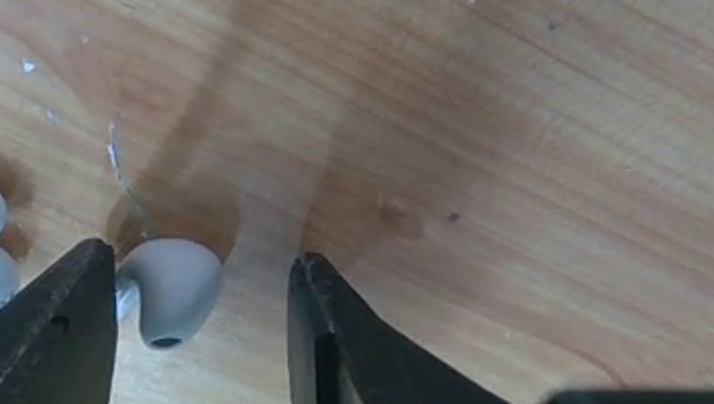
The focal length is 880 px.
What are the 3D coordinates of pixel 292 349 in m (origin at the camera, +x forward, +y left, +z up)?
(0.141, 0.011, -0.023)

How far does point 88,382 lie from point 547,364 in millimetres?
83

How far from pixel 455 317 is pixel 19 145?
0.080m

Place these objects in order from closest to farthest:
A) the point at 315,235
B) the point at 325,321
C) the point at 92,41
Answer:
1. the point at 325,321
2. the point at 92,41
3. the point at 315,235

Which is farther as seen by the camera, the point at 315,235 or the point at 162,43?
the point at 315,235

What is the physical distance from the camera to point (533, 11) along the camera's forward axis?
0.123m

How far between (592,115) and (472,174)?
0.020 metres

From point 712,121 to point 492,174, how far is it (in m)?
0.032

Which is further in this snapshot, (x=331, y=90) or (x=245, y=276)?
(x=245, y=276)

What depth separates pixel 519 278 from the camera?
0.152m

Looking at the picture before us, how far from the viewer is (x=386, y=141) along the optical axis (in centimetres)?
13.6

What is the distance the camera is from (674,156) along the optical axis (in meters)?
0.137

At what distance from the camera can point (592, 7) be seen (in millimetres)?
123

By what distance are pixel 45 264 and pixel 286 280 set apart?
0.142 ft

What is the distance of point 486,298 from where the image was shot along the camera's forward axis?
0.508 ft

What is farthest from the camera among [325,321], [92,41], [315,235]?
[315,235]

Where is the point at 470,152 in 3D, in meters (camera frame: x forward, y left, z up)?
(0.137, -0.017, 0.008)

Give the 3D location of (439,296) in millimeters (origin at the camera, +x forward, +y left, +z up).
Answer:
(155, -14, -16)

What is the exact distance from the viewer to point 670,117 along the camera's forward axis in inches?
5.24

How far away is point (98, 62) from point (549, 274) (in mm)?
81

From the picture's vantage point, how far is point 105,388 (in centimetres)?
13.8

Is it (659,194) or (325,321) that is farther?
(659,194)

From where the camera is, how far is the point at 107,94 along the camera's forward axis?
0.132 m
